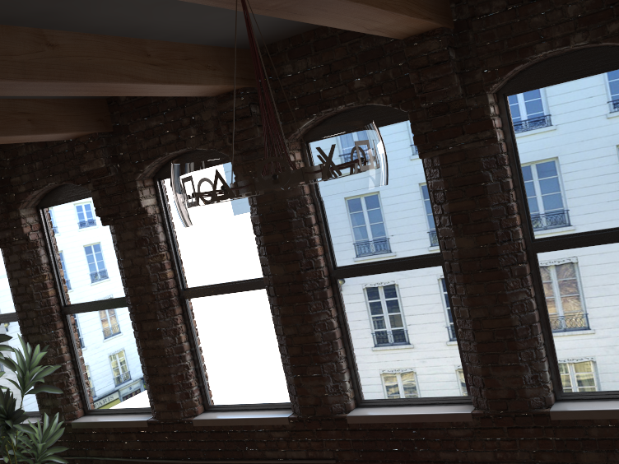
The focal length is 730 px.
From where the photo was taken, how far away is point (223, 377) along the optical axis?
19.8ft

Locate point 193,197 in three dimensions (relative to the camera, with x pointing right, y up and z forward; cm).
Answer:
(-39, 11, 246)

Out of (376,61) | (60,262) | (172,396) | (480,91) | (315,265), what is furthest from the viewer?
(60,262)

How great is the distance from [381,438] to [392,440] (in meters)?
0.09

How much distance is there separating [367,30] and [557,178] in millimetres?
1533

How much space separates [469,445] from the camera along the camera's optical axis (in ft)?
15.9

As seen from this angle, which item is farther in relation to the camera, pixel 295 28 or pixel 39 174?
pixel 39 174

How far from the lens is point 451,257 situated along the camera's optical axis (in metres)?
4.73

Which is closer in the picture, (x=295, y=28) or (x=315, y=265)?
(x=295, y=28)

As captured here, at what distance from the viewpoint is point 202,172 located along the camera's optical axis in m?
2.42

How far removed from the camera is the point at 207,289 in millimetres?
5967

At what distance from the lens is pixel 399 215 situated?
504 cm

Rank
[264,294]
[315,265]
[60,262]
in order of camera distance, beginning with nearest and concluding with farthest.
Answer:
[315,265] → [264,294] → [60,262]

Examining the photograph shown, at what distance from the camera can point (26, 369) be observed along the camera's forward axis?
6409 millimetres

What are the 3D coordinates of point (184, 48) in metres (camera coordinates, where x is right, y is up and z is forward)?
(-0.77, 1.13, 4.52)

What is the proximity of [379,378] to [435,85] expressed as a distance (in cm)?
217

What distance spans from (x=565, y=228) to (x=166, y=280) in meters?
3.22

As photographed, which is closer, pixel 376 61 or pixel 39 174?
pixel 376 61

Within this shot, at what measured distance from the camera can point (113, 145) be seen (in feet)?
19.5

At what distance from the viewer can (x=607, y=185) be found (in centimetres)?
432

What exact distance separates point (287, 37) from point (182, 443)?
344 centimetres

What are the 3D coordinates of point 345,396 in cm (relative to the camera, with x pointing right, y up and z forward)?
(26, -121, 535)

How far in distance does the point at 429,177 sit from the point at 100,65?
84.3 inches
